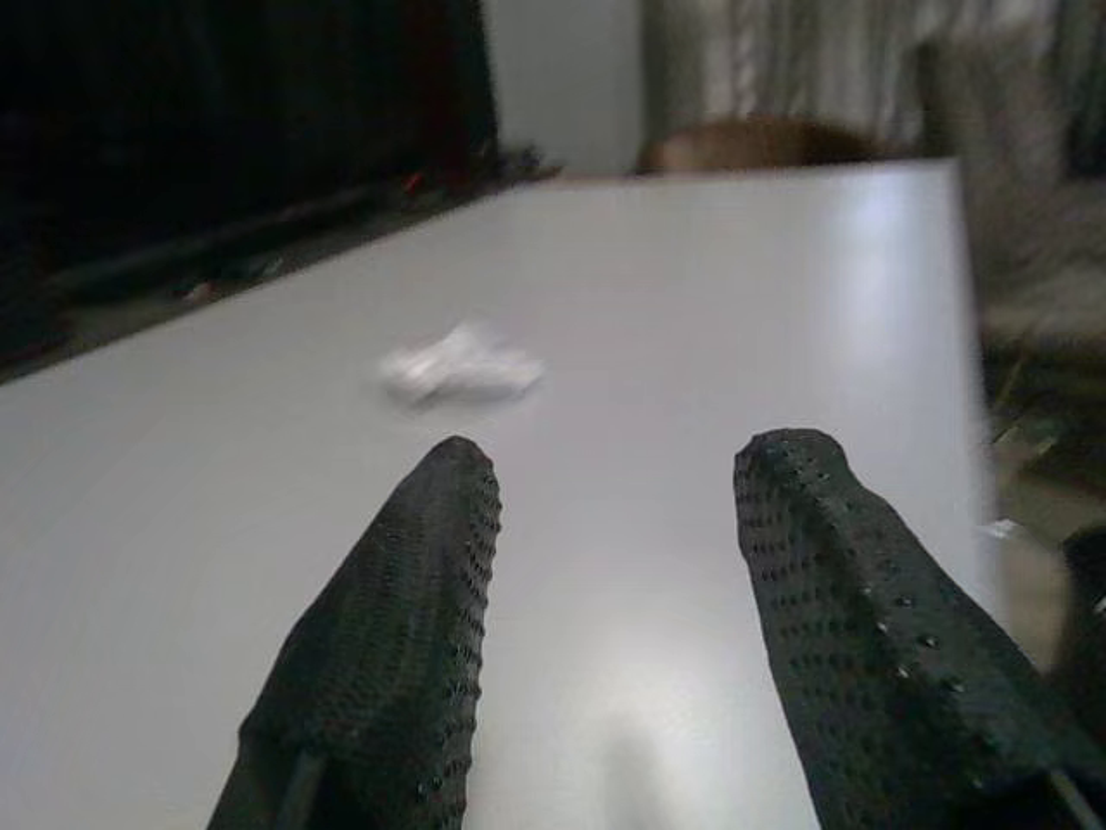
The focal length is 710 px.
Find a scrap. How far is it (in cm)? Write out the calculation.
Location: (460, 365)
Edge pixels: (377, 370), (535, 358)
Size in the image = √((535 − 377)² + (370 − 358)²) = 158 px
True size ≈ 10.3 cm
Depth = focal length × true size ÷ size in the image = 710 × 10.3 ÷ 158 = 46.3 cm
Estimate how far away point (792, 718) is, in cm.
7.9
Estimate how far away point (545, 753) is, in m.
0.195
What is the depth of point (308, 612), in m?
0.067
